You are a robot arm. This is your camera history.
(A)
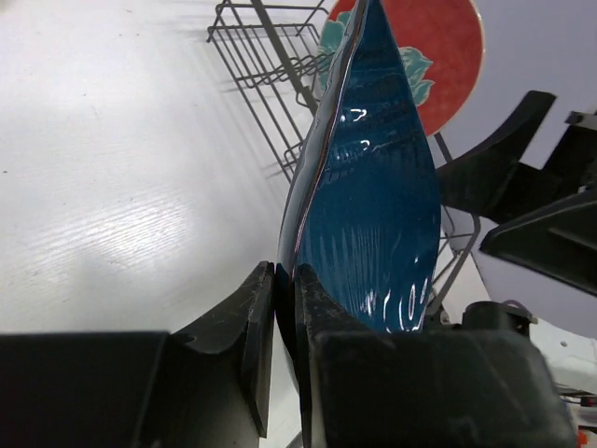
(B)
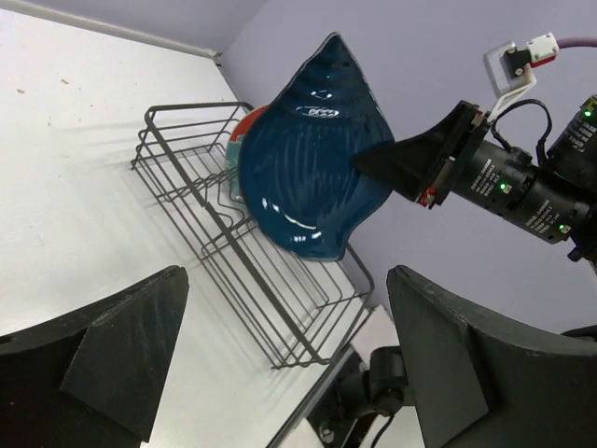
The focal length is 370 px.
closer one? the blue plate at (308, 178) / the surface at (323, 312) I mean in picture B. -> the blue plate at (308, 178)
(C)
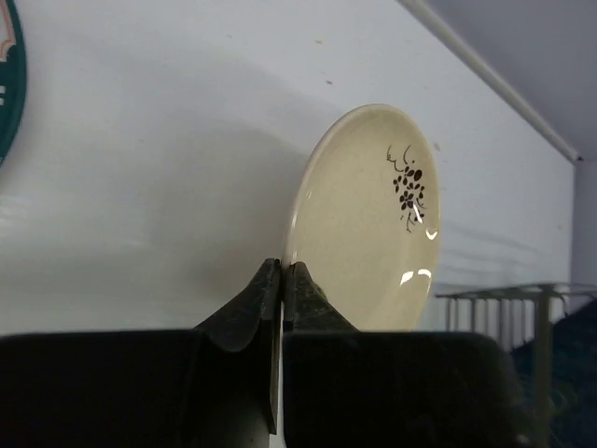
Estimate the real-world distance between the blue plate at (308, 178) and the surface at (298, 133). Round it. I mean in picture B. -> 4 cm
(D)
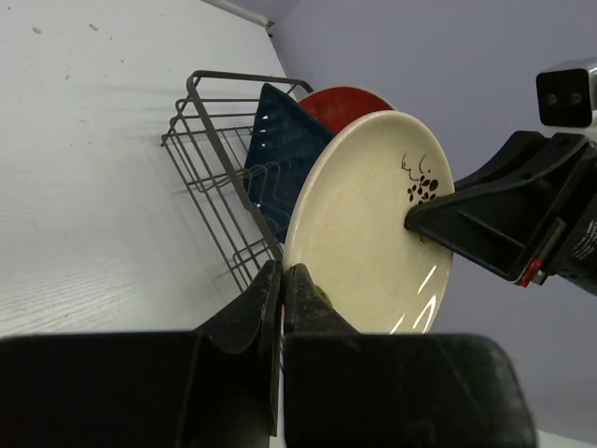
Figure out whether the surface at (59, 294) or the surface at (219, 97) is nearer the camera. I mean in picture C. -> the surface at (59, 294)
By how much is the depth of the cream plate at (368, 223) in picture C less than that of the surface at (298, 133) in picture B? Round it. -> 15 cm
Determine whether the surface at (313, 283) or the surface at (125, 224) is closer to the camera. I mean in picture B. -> the surface at (125, 224)
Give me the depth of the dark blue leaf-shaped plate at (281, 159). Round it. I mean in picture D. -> 47 cm
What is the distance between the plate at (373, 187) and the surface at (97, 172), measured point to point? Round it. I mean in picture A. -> 23 cm
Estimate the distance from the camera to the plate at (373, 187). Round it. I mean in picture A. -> 19 cm
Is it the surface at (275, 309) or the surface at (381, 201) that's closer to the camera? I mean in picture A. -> the surface at (275, 309)
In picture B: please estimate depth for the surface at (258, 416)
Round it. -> 48 cm
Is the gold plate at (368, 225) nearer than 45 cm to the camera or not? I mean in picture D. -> yes
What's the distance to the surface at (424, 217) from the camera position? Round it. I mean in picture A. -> 22 cm
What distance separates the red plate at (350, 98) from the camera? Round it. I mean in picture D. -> 49 cm
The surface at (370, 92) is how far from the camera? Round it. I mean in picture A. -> 17 cm
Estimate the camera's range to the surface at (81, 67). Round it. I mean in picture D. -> 39 cm
